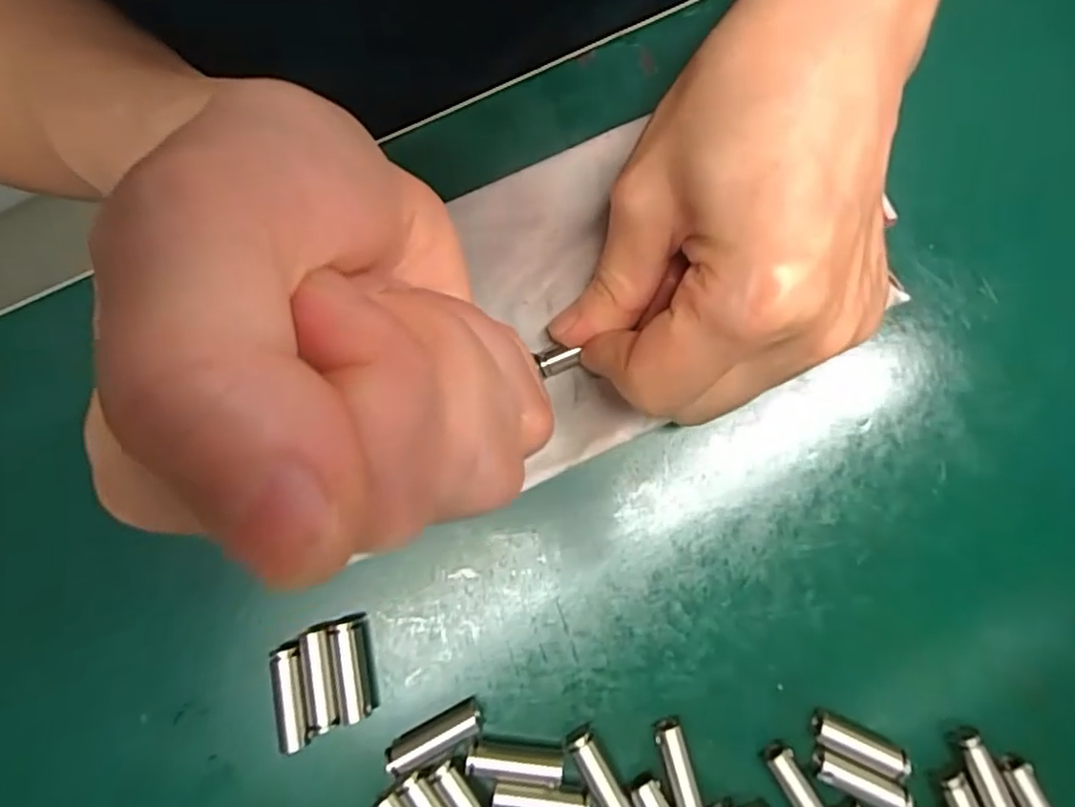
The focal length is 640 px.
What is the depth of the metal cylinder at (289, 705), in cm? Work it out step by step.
Edge pixels: (284, 643), (295, 753)
True size ≈ 2.9 cm
Size in pixels = √((295 − 284)² + (753 − 643)²) = 111 px
Depth = focal length × true size / size in pixels = 640 × 2.9 / 111 = 16.7 cm
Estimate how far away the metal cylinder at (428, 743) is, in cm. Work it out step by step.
Edge pixels: (385, 768), (481, 714)
True size ≈ 2.8 cm
Size in pixels = √((481 − 385)² + (768 − 714)²) = 110 px
Depth = focal length × true size / size in pixels = 640 × 2.8 / 110 = 16.3 cm
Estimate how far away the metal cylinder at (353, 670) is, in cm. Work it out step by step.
Edge pixels: (346, 617), (358, 722)
True size ≈ 2.8 cm
Size in pixels = √((358 − 346)² + (722 − 617)²) = 106 px
Depth = focal length × true size / size in pixels = 640 × 2.8 / 106 = 16.9 cm
